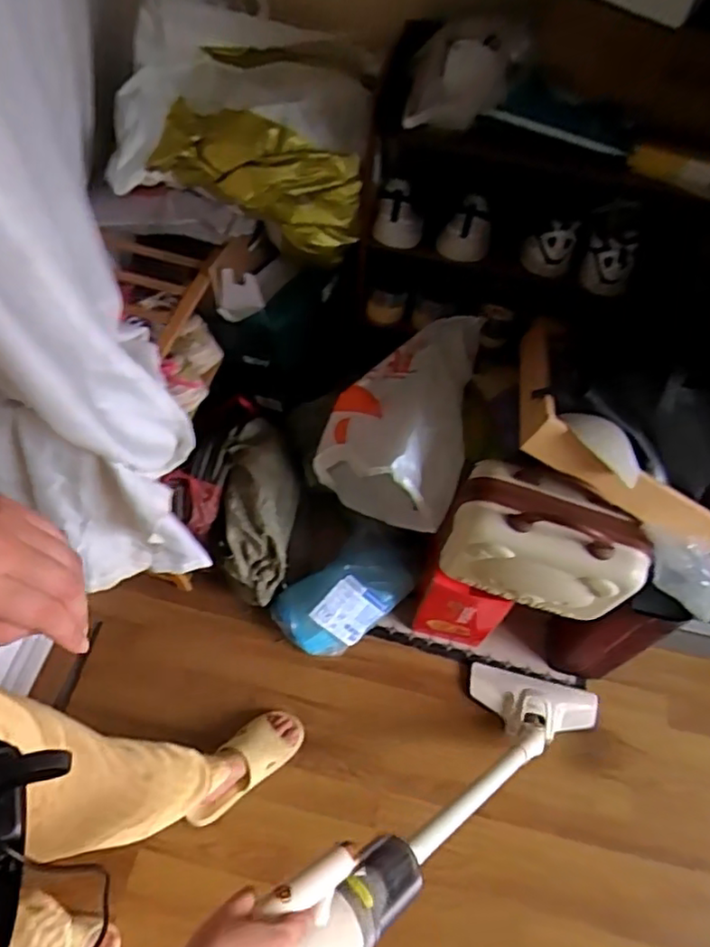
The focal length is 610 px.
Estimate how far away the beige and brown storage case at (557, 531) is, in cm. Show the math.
Endpoints: (452, 511), (646, 582)
Real span ~ 34.1 cm
Apparent span = sqrt((646 - 452)**2 + (582 - 511)**2) = 207 px
Depth = focal length * real span / apparent span = 610 * 34.1 / 207 = 100.5 cm
